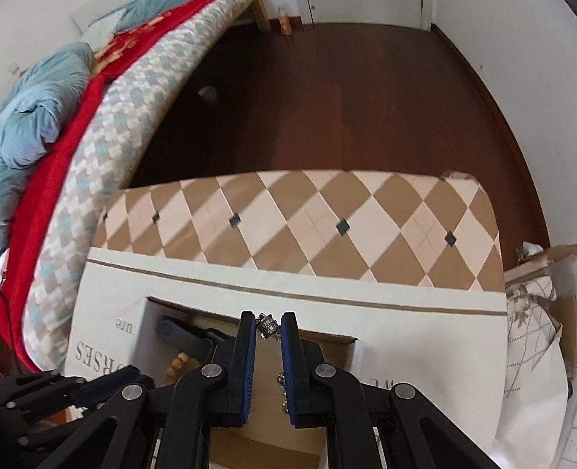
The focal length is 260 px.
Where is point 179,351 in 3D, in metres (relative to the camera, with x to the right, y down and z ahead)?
(-0.113, 0.122, 0.236)

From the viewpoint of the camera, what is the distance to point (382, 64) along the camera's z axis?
1.068m

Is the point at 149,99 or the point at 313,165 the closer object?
the point at 149,99

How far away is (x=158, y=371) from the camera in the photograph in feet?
0.665

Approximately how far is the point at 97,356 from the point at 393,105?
120.2 cm

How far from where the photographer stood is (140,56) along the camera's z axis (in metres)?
0.574

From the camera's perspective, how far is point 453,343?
0.648ft

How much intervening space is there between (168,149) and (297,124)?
1.916ft

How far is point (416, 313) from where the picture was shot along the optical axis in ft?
0.715

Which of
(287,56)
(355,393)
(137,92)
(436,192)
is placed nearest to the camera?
(355,393)

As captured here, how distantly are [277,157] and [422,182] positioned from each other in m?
0.694

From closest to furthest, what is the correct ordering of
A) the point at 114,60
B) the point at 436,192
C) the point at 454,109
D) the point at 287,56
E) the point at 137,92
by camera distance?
the point at 436,192 < the point at 137,92 < the point at 114,60 < the point at 454,109 < the point at 287,56

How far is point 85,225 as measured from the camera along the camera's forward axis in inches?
14.74

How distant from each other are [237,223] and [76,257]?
1.094 ft

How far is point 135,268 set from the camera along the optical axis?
294mm

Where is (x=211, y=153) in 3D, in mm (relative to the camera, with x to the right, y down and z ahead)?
(-302, -328, 975)

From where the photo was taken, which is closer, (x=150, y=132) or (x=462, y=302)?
(x=462, y=302)

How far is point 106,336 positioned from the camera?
26.1 cm

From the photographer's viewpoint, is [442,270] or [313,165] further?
[313,165]

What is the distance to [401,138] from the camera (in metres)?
0.854

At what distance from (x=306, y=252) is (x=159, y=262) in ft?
0.584

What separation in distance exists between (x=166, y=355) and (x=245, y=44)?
184.5 centimetres

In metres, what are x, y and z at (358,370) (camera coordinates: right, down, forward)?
(0.047, 0.087, 0.149)
